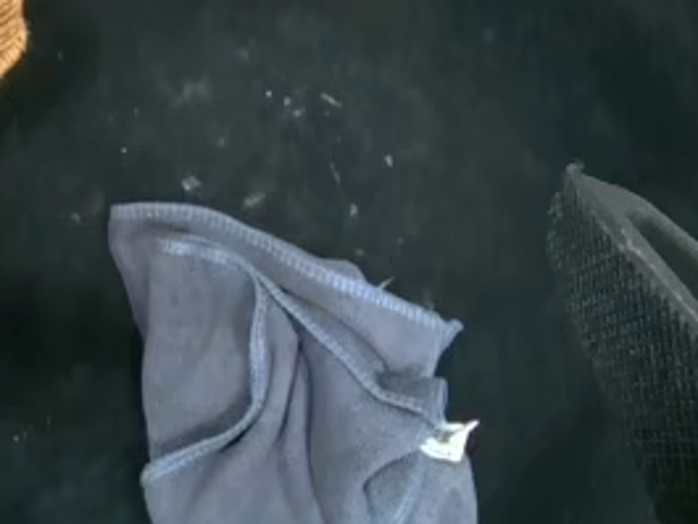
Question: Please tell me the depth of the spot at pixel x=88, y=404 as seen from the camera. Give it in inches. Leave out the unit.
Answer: 12.8

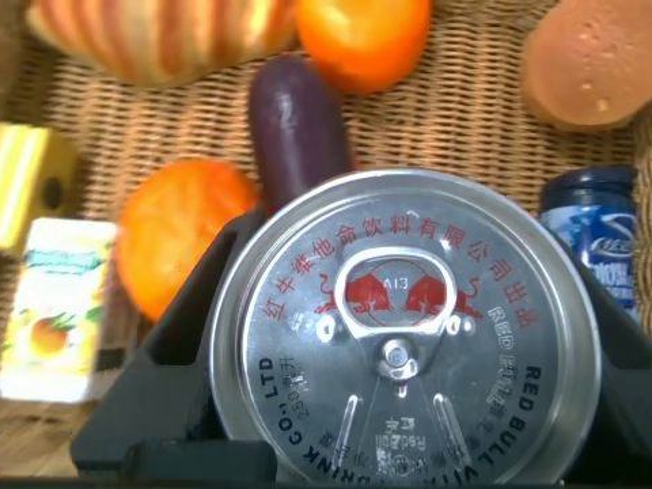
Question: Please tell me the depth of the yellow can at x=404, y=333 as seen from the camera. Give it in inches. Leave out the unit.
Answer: 2.9

